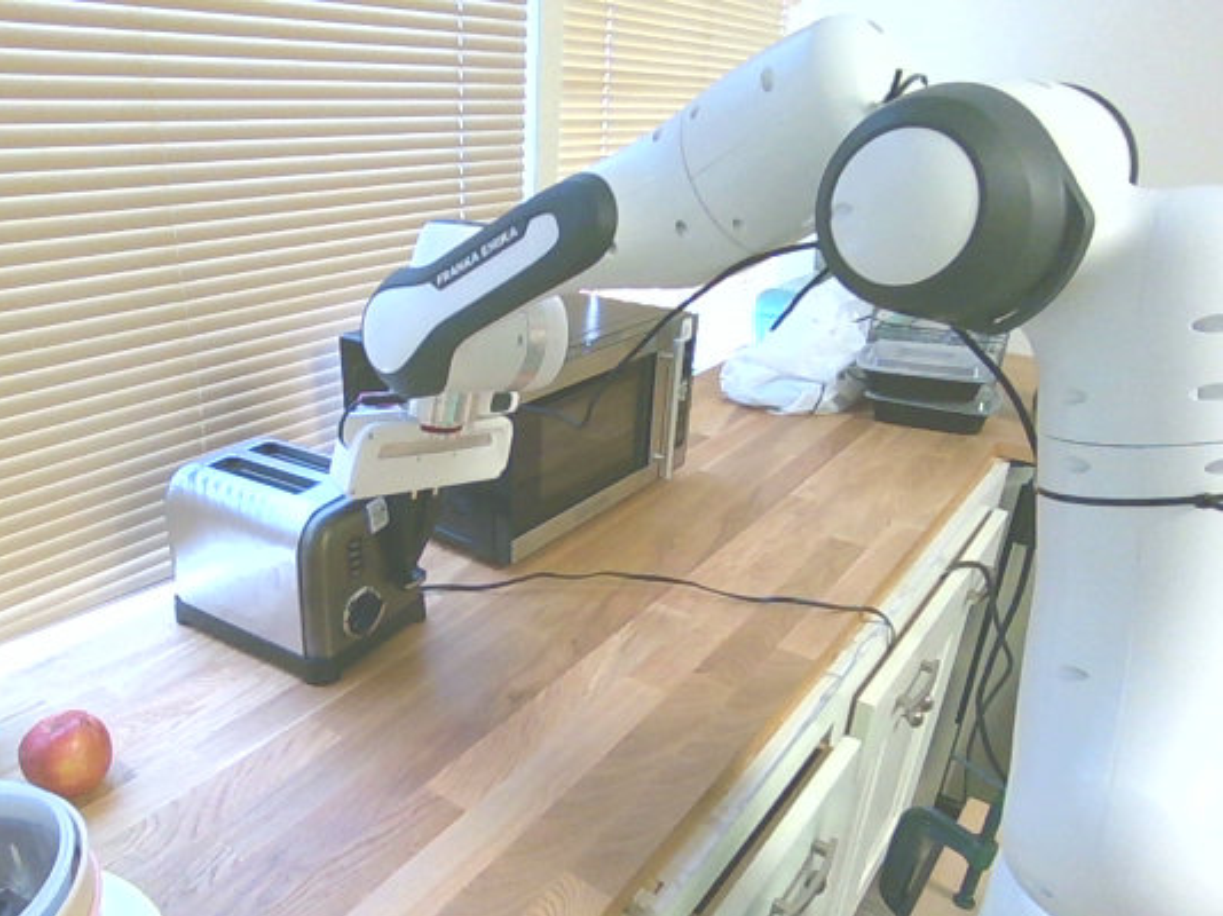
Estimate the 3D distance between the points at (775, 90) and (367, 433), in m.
0.445
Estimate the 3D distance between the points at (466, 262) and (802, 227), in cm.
22.6
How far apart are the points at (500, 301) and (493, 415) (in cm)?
27.2
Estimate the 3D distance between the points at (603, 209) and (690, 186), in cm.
5.6
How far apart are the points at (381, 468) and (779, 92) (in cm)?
47.2
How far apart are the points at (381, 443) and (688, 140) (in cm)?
39.5
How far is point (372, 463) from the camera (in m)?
0.851
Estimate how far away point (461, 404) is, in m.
0.855
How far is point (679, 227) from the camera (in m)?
0.572
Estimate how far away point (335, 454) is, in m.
0.853
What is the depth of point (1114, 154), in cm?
46.0
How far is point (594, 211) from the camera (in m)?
0.581
